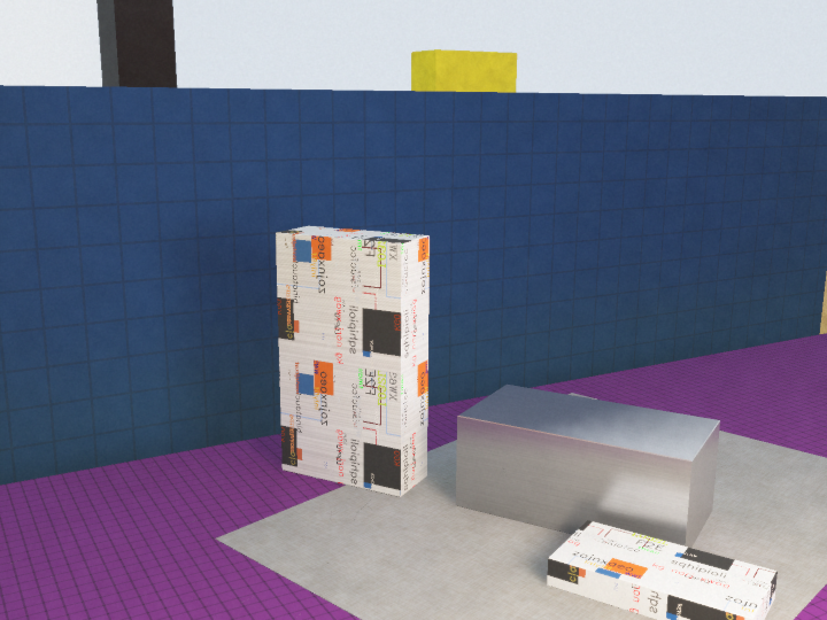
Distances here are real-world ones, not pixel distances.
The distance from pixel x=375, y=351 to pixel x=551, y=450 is 190 mm.
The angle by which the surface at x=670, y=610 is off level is 90 degrees.
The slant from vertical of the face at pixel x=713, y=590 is 90 degrees.
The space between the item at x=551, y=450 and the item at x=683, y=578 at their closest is 14 mm.
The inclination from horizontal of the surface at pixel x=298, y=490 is 0 degrees.
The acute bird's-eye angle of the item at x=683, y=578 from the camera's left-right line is 33 degrees.
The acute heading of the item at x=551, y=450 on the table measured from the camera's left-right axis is 30 degrees.
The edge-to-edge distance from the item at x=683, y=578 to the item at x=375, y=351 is 189 mm.
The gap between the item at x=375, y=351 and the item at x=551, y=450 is 55 mm.
